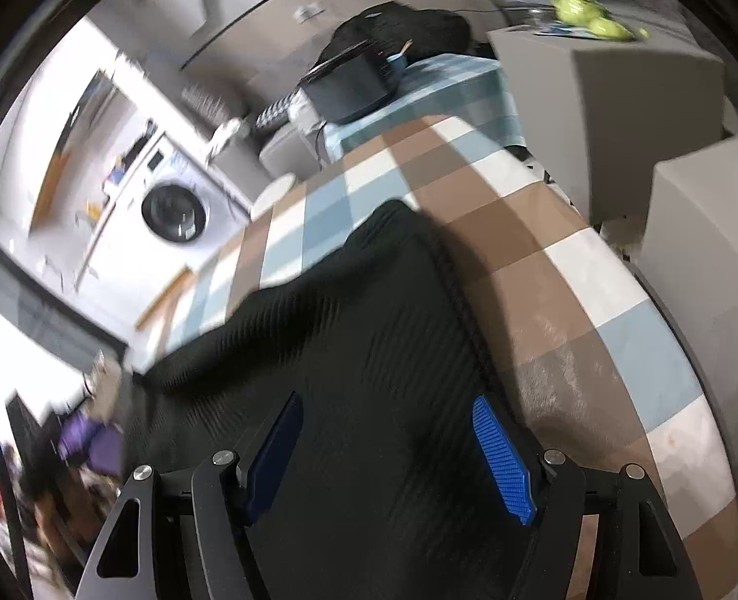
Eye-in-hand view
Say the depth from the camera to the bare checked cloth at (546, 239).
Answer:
177 mm
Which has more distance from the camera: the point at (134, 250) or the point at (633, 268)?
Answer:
the point at (134, 250)
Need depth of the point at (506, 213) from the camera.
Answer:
207 mm
